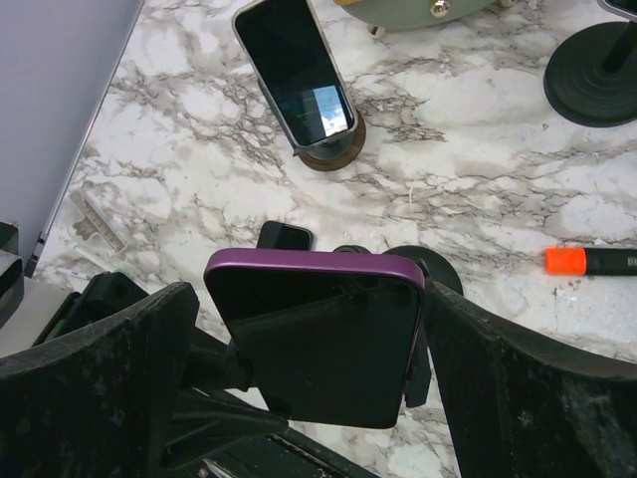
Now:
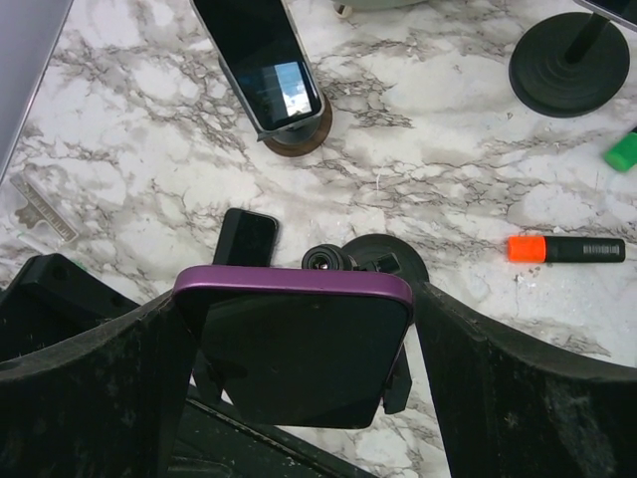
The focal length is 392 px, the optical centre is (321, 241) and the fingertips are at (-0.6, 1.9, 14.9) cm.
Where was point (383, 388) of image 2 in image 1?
[404, 380]
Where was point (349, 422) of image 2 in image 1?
[374, 420]
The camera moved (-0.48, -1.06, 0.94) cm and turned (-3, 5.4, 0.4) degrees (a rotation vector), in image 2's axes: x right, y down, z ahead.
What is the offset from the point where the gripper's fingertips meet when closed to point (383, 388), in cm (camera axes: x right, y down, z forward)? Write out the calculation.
In image 1: (404, 380)
Lens distortion: small
With the camera's turn undone = (404, 380) rotated by (3, -5.4, -0.4) degrees = (366, 355)
Disparity in y = 355 - 388 = -33 px
Pixels from centre = 355 - 241 = 114 px
Depth = (focal length × move down - pixels from centre × move ahead) / disparity = (392 × (-1.06) - 114 × 0.94) / (-33) = (-415.52 - 107.16) / (-33) = -522.68 / (-33) = 15.8 cm
Right of the camera = (x - centre x) × depth / focal length = (383 - 321) × 15.8 / 392 = 2.5 cm
Down from the camera = (y - centre y) × depth / focal length = (388 - 241) × 15.8 / 392 = 5.9 cm
From the fingertips = (right, down, depth) - fingertips = (2.5, 5.9, 15.8) - (-0.6, 1.9, 14.9) = (3.1, 4.0, 0.9) cm
Would the fingertips close on that exact spot? no
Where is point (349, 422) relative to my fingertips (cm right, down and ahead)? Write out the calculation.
In image 1: (374, 420)
Lens distortion: small
With the camera's turn undone = (374, 420) rotated by (3, -5.4, -0.4) degrees = (337, 394)
Disparity in y = 394 - 422 = -28 px
Pixels from centre = 394 - 241 = 153 px
Depth = (focal length × move down - pixels from centre × move ahead) / disparity = (392 × (-1.06) - 153 × 0.94) / (-28) = (-415.52 - 143.82) / (-28) = -559.34 / (-28) = 20.0 cm
Right of the camera = (x - centre x) × depth / focal length = (349 - 321) × 20.0 / 392 = 1.4 cm
Down from the camera = (y - centre y) × depth / focal length = (422 - 241) × 20.0 / 392 = 9.2 cm
From the fingertips = (right, down, depth) - fingertips = (1.4, 9.2, 20.0) - (-0.6, 1.9, 14.9) = (2.0, 7.3, 5.1) cm
Would the fingertips close on that exact spot? no
